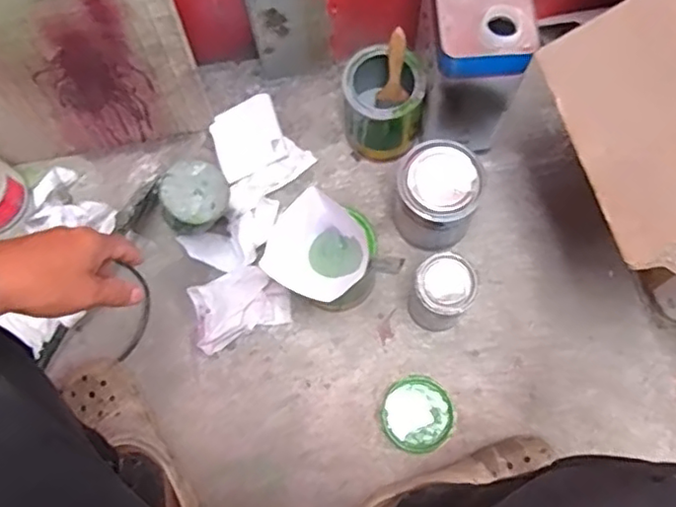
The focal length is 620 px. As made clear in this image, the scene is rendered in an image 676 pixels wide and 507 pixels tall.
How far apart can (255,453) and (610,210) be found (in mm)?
509

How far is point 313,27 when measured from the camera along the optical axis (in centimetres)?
81.9

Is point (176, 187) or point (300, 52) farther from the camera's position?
point (300, 52)

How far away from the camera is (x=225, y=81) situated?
925mm

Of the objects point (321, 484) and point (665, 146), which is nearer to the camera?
point (665, 146)

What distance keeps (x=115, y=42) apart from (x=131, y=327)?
1.177 ft

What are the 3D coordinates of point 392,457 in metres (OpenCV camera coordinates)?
(0.068, 0.256, 0.771)

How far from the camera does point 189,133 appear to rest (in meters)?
0.896

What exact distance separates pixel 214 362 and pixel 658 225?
544mm

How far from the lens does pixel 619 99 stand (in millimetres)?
605

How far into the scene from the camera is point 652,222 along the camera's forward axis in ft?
1.918

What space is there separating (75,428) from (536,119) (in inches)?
28.29

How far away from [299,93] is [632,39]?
1.560 feet

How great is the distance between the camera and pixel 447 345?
2.642ft

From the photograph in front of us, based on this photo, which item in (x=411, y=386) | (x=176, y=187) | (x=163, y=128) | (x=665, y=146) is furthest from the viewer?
(x=163, y=128)

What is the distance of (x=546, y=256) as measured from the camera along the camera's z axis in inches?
32.94

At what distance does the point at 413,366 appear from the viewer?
31.48 inches

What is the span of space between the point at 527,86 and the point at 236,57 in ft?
1.401

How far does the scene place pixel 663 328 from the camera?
79.7cm

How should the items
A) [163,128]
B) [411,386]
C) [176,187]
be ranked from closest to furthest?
1. [176,187]
2. [411,386]
3. [163,128]

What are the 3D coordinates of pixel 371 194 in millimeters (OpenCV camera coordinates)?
(48, -83, 870)

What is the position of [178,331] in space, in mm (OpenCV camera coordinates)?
(-210, 103, 817)

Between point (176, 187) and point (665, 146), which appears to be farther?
point (176, 187)
